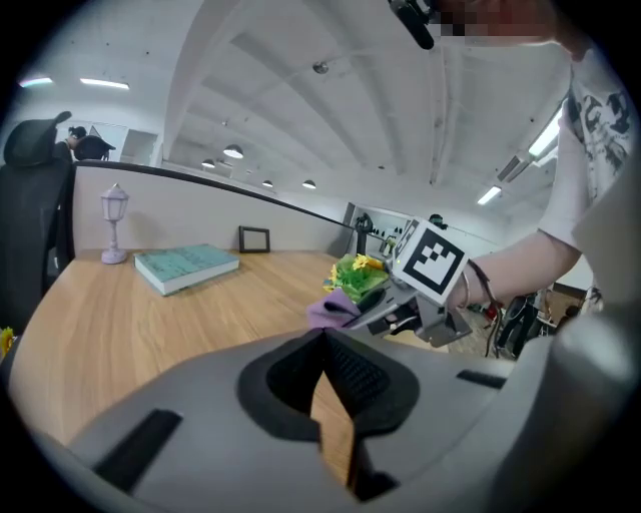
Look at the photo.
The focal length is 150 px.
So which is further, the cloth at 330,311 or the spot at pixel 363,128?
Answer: The spot at pixel 363,128
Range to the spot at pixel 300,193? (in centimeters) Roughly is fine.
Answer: 634 cm
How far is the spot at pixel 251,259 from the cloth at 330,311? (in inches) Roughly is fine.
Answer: 18 in
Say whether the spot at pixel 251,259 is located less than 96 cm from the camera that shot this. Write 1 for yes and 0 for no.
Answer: 1
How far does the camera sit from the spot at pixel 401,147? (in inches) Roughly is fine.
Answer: 129 in
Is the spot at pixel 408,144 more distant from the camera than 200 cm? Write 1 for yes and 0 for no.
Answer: 1
